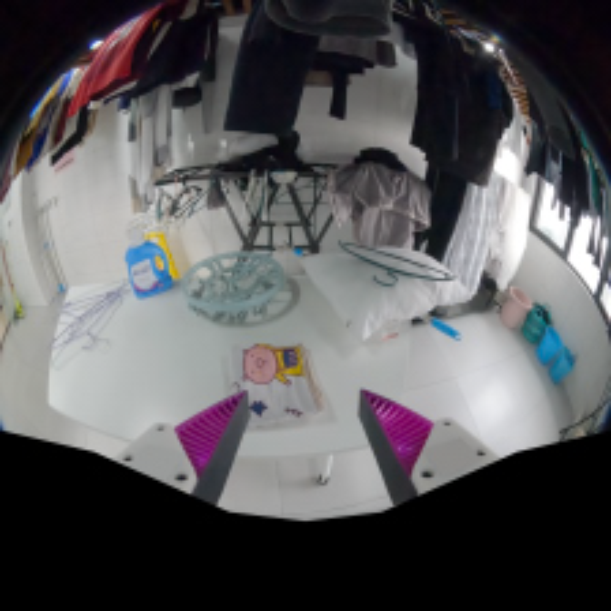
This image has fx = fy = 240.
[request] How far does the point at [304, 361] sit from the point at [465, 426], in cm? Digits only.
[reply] 137
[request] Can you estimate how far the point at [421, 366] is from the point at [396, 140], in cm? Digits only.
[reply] 174
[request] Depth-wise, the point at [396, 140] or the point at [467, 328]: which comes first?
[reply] point at [396, 140]
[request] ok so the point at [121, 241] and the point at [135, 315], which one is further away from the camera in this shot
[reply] point at [121, 241]
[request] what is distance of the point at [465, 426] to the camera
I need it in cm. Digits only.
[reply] 113
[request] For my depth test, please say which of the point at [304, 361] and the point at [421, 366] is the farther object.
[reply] point at [421, 366]
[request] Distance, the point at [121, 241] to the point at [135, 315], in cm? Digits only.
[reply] 153
